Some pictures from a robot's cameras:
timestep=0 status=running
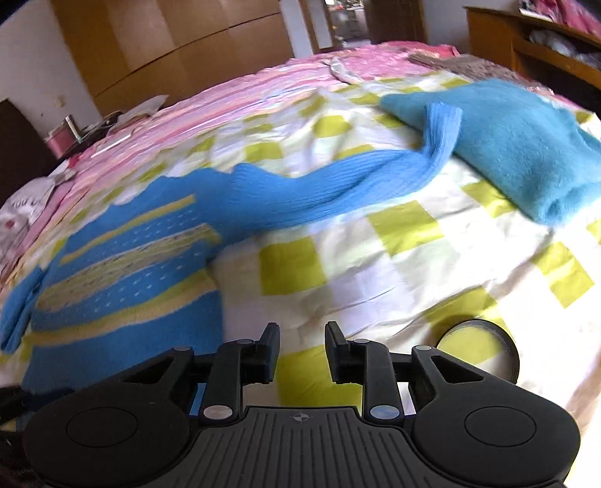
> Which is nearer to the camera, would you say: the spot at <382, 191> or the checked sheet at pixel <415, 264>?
Comparing how far the spot at <382, 191> and the checked sheet at pixel <415, 264> are from the camera, the nearer is the checked sheet at pixel <415, 264>.
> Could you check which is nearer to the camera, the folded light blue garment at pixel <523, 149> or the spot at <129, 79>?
In this photo, of the folded light blue garment at pixel <523, 149> and the spot at <129, 79>, the one closer to the camera is the folded light blue garment at pixel <523, 149>.
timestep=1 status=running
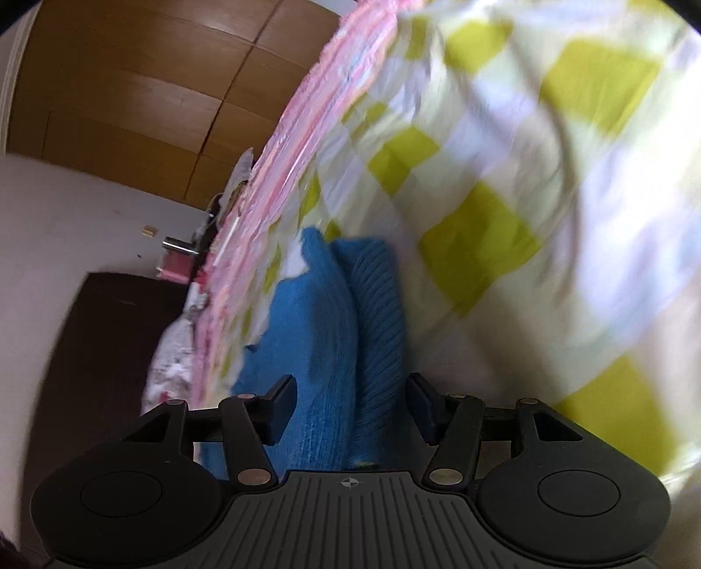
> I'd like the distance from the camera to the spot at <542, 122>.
Measured from the camera, the spot at <542, 122> is 12 cm away.
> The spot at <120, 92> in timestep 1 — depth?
Along the camera's viewing axis, the spot at <120, 92> in timestep 1 is 139 cm out.
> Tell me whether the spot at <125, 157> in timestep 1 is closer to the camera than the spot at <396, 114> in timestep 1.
no
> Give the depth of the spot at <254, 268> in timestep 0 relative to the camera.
The camera sees the spot at <254, 268> in timestep 0 at a depth of 25 cm.
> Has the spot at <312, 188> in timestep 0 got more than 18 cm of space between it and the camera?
yes
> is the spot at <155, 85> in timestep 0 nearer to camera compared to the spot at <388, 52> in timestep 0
no
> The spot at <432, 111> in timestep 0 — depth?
In camera coordinates, the spot at <432, 111> in timestep 0 has a depth of 28 cm.
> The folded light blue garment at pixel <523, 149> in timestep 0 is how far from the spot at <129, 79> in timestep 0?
Measured in 3D, the distance from the spot at <129, 79> in timestep 0 to the folded light blue garment at pixel <523, 149> in timestep 0 is 250 cm.
